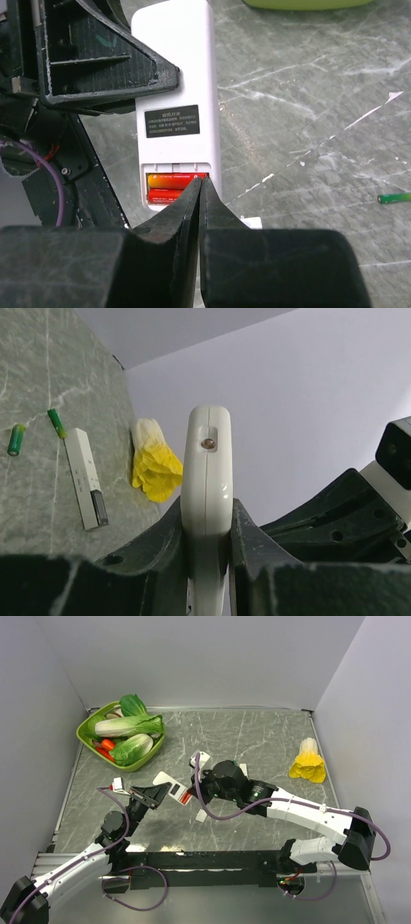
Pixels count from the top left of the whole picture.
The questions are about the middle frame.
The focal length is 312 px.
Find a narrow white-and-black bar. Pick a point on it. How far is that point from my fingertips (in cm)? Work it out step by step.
Where the fingertips would meet: at (213, 503), depth ≈ 14.9 cm
Narrow white-and-black bar: at (84, 476), depth ≈ 44.8 cm
Ahead = object depth − fingertip depth = 44.8 − 14.9 = 29.9 cm
Right of the fingertips ≈ -19.8 cm
Down from the fingertips ≈ -0.4 cm
Straight-line distance = √(ahead² + right² + down²) = √(29.9² + (-19.8)² + (-0.4)²) = 35.9 cm
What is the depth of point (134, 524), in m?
0.620
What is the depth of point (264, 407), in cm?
88.5
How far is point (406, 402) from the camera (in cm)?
85.6
